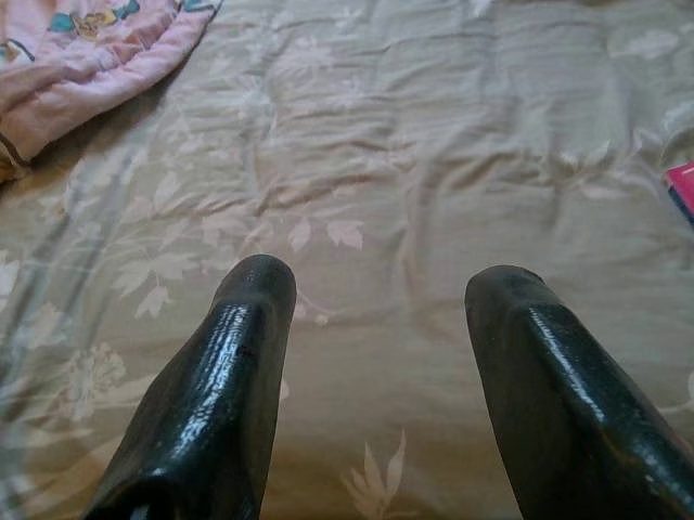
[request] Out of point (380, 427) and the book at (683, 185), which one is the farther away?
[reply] the book at (683, 185)
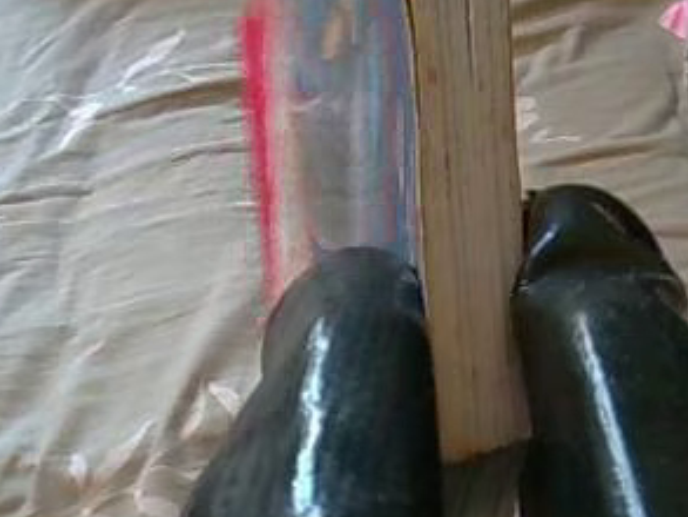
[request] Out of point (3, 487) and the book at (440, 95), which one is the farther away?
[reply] point (3, 487)
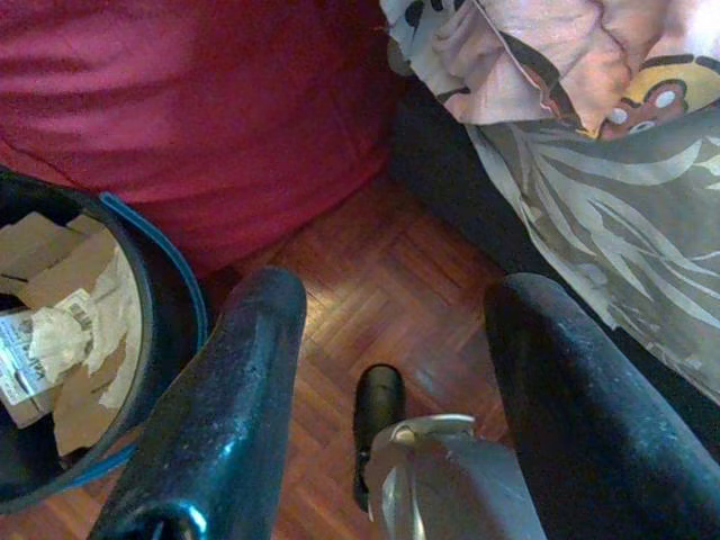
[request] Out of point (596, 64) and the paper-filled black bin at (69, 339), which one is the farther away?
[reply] the paper-filled black bin at (69, 339)
